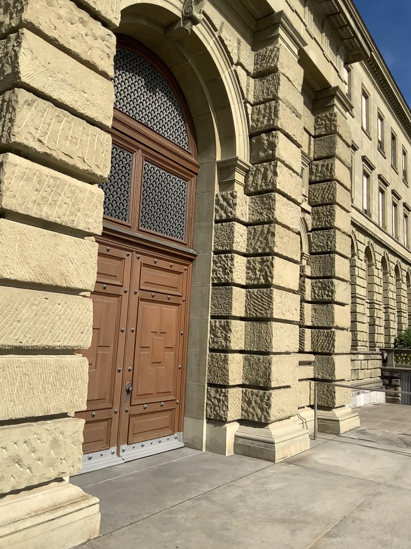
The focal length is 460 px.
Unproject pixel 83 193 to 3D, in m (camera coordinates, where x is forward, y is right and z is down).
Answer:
(3.94, -1.05, -0.65)

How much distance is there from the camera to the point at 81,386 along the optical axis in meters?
3.88

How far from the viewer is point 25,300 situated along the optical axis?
3498 millimetres

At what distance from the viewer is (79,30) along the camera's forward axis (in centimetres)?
405

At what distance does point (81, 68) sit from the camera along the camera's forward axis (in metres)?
4.00

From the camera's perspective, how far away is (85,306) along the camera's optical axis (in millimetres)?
3967

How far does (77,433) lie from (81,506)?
557 mm

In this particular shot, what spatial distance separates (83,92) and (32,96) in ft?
1.76

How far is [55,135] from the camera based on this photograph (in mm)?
3725

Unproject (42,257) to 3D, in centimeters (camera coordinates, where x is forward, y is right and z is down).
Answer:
(362, -129, -9)

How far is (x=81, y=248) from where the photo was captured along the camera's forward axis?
13.0 ft

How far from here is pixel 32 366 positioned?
351cm

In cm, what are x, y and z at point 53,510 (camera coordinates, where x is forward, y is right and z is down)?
(351, -116, 186)

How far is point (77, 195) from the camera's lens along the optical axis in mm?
3900
